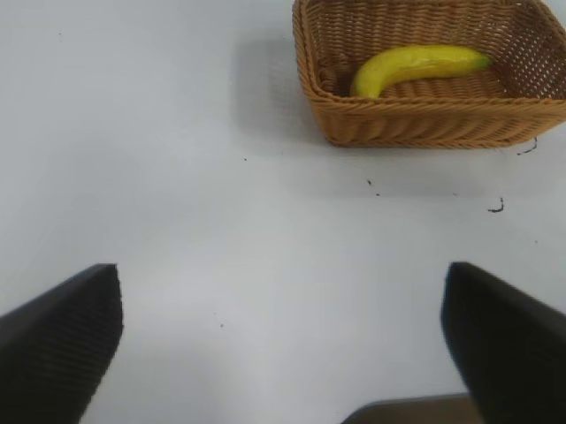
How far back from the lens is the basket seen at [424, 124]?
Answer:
~0.361 m
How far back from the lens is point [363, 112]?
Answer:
~0.334 m
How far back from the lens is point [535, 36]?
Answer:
~0.422 m
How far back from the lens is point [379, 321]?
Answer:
~0.311 m
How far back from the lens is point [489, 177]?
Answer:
~0.393 m
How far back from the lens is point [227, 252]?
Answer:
~0.335 m
